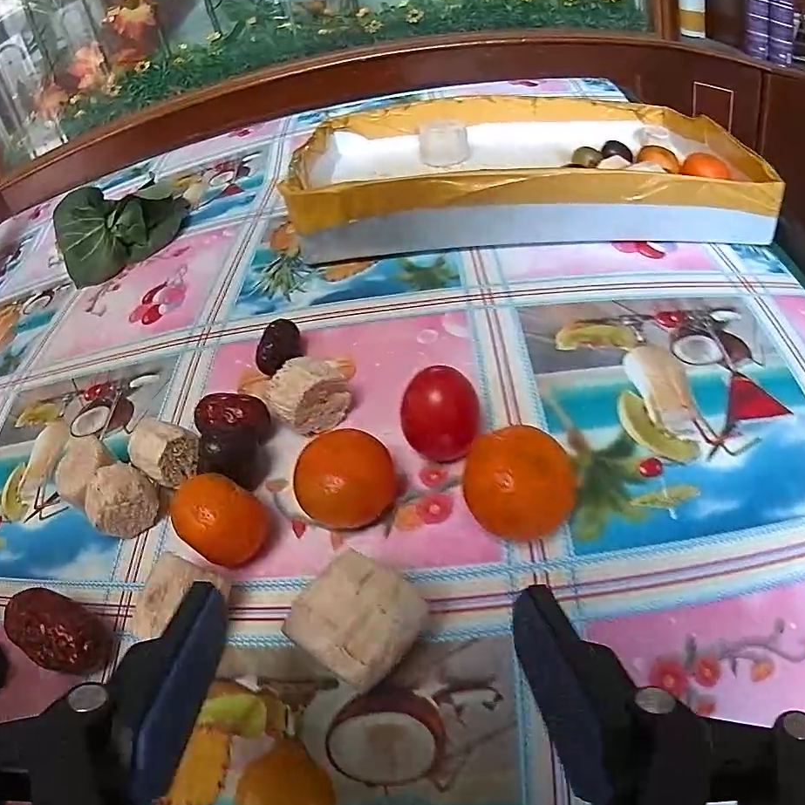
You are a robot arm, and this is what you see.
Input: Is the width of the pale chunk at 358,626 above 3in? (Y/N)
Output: N
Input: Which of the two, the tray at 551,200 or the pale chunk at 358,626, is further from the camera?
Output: the tray
